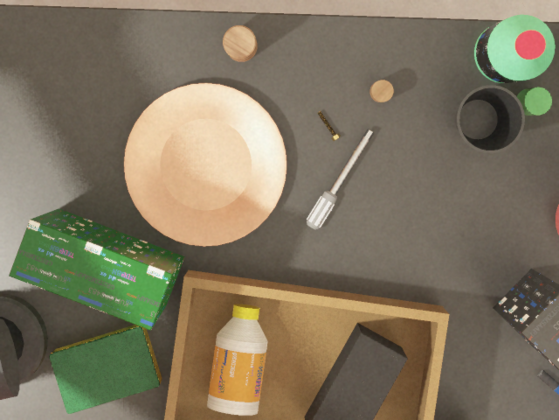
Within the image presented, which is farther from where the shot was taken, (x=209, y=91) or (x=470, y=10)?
(x=470, y=10)

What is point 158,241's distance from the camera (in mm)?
1731

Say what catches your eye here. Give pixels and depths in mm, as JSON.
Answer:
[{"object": "cup", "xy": [490, 119], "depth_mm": 1718}]

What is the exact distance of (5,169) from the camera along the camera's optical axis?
5.665 feet

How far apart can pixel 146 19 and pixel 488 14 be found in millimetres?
867

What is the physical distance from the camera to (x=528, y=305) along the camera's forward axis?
159.3 cm

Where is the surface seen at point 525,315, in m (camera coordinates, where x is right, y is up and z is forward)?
(0.261, -0.112, 1.571)

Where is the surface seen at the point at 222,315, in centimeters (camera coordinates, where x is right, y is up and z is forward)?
(-6.7, -12.3, 173.3)

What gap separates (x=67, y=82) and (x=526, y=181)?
1.790 ft

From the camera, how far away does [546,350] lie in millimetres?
1529

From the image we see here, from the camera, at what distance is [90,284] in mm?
1532

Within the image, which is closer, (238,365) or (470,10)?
(238,365)

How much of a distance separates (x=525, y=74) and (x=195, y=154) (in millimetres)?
395

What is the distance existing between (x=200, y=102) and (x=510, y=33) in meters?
0.371

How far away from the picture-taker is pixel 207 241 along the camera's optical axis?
171.3cm

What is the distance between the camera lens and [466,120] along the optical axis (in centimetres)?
171.8

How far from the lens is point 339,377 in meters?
1.649
